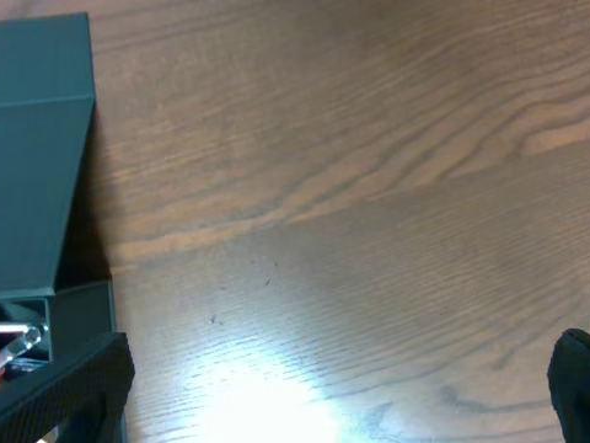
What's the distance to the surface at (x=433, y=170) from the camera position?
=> 13.9 inches
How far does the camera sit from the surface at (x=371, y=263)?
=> 14.0 inches
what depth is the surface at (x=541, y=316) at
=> 13.6 inches
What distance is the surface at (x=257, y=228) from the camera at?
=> 14.3 inches
